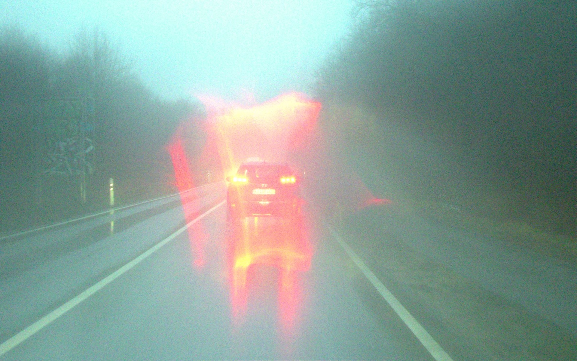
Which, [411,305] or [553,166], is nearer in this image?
[411,305]

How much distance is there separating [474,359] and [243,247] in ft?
49.9

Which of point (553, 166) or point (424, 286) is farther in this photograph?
point (553, 166)

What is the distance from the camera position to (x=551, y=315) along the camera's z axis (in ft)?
34.1

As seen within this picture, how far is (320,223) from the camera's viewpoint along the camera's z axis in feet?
74.9

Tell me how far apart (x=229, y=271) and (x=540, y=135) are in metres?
18.2

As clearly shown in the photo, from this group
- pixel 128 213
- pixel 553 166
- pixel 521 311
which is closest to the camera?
pixel 521 311

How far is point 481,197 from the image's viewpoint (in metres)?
46.3

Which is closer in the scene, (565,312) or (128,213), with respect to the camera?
(565,312)

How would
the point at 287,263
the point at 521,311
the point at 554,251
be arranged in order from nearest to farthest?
1. the point at 521,311
2. the point at 554,251
3. the point at 287,263

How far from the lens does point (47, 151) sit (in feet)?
134

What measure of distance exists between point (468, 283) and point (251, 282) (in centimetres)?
1012

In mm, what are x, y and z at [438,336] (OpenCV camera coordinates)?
(1300, 1351, 8803)

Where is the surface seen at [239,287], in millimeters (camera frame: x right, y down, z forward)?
(-1041, 2424, 22696)

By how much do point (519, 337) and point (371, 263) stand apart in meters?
5.86

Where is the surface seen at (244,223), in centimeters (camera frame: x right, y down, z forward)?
(-93, 102, 2283)

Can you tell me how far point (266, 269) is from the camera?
22.8 metres

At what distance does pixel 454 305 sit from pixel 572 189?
67.9ft

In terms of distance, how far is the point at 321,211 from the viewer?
22.9 m

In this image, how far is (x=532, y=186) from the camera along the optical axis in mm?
38906

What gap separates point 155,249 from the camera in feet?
56.2

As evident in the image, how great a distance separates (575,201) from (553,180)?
4.18 metres

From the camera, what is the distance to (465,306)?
452 inches
